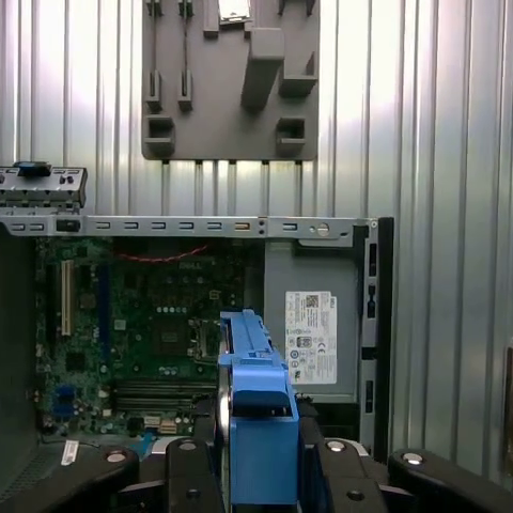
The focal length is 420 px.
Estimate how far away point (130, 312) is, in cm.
49.2
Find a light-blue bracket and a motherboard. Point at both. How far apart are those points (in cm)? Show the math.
Light-blue bracket: at (264, 416), depth: about 13.1 cm
Motherboard: at (130, 307), depth: about 49.1 cm
Offset in the image plane: about 11.7 cm
Depth offset = 49.1 - 13.1 = 36.0 cm
Straight-line distance = sqrt(offset in the image plane^2 + depth offset^2) = sqrt(11.7^2 + 36.0^2) = 37.9 cm
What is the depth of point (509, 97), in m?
0.502
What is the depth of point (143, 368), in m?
0.494
